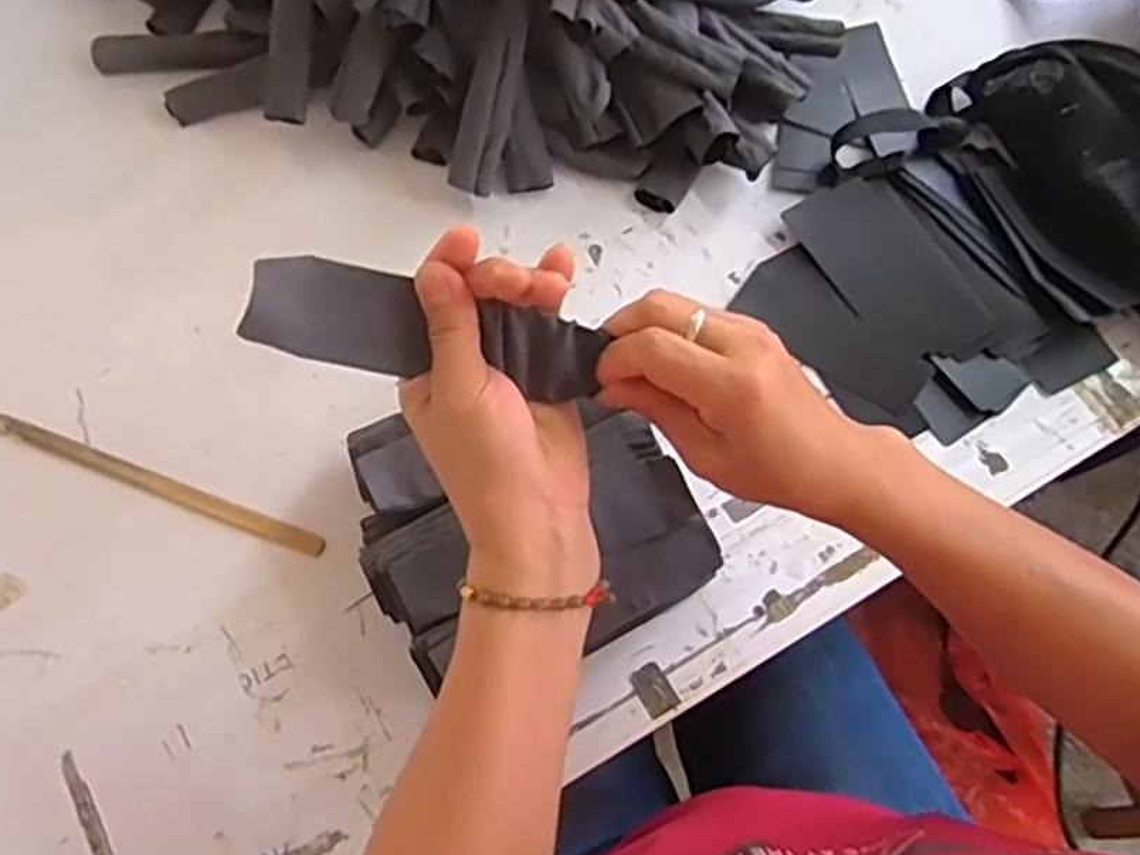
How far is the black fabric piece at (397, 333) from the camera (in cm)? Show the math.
Edge pixels: (248, 299), (597, 376)
True size ≈ 15.4 cm
Apparent size = sqrt((597 - 248)^2 + (376 - 299)^2) = 357 px
Focal length ≈ 870 px
Depth = focal length * true size / apparent size = 870 * 15.4 / 357 = 37.5 cm
